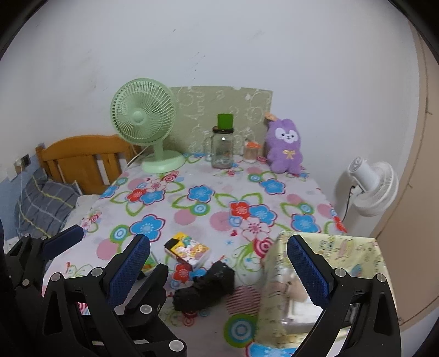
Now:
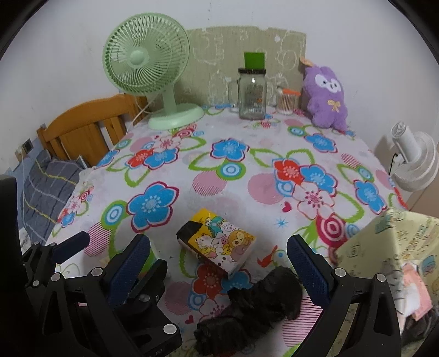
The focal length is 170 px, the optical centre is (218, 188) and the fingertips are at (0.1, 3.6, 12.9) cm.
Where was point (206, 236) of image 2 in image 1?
[181, 247]
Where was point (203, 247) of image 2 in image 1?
[179, 252]
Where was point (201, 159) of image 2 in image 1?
[180, 200]
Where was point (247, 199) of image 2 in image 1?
[208, 228]
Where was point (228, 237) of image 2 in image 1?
[193, 247]
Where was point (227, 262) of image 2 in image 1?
[192, 260]
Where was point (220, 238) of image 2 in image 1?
[189, 248]
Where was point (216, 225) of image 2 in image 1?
[187, 241]
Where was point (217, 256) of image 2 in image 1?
[186, 257]
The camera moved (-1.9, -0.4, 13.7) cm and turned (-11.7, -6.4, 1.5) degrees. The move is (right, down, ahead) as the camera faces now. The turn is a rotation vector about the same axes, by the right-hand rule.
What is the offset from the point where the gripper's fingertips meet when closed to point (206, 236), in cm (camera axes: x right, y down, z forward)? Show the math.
Match in image 1: (181, 247)
Lens distortion: too large to triangulate
Depth ≈ 16.8 cm
Right of the camera ≈ -1.1 cm
Down from the camera ≈ 5.0 cm
From the fingertips = (right, down, depth) − fingertips = (-1.1, 5.0, 16.8) − (0.1, 3.6, 12.9) = (-1.2, 1.4, 3.9) cm
Is that point where the fingertips would close? no
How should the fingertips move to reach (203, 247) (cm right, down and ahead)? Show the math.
Match in image 1: (179, 252)
Lens distortion: too large to triangulate
Depth ≈ 15.9 cm
Right of the camera ≈ -1.5 cm
Down from the camera ≈ 5.9 cm
From the fingertips = (right, down, depth) − fingertips = (-1.5, 5.9, 15.9) − (0.1, 3.6, 12.9) = (-1.6, 2.3, 3.0) cm
Is that point where the fingertips would close? no
